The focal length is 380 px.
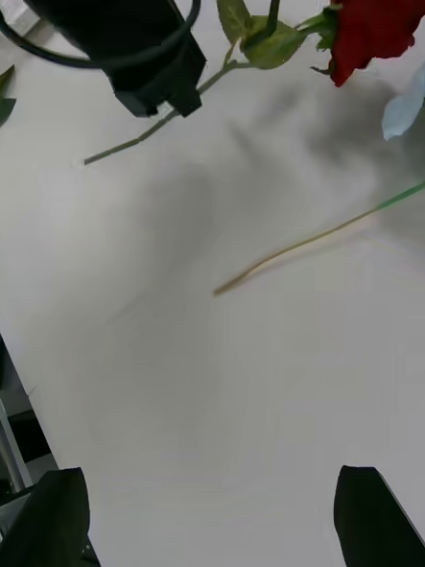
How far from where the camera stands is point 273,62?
1.035 feet

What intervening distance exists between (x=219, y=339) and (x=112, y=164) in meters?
0.243

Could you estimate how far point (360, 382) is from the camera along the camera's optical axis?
0.298 metres

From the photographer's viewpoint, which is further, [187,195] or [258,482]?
[187,195]

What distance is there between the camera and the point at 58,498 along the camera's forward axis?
0.297 ft

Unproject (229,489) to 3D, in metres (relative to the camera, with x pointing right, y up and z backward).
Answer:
(0.014, -0.173, -0.310)

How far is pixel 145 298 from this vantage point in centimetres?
37.9

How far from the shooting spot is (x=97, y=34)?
0.737ft

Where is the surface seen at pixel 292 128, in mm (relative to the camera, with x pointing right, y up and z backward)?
(77, 152, -372)

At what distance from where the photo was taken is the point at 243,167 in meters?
0.380

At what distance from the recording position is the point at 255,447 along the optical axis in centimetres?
31.1

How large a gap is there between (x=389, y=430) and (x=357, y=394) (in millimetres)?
33

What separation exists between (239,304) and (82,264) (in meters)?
0.187

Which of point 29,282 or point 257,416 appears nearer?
point 257,416

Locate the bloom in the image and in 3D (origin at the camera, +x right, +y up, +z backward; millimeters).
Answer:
(381, 23), at (118, 183, -270)

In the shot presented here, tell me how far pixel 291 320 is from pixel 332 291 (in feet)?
0.140

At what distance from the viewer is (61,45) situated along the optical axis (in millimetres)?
519

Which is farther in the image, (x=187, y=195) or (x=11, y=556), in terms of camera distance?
(x=187, y=195)
